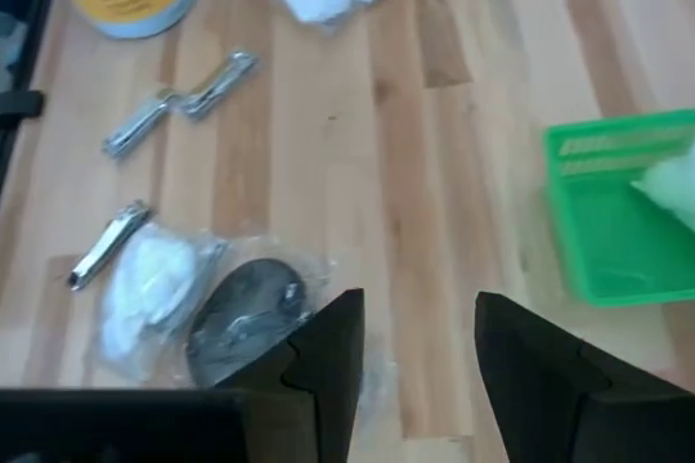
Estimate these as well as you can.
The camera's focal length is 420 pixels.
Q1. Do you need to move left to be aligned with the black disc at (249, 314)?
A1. yep

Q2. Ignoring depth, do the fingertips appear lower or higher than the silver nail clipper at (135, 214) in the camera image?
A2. lower

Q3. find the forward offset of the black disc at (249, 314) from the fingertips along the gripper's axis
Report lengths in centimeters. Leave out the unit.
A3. 14.7

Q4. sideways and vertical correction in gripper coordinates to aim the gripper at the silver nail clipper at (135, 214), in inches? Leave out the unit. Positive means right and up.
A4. (-8.0, -1.7)

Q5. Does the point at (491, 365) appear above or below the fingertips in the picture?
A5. below

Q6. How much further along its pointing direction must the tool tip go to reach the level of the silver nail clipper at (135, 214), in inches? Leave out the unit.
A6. 8.4

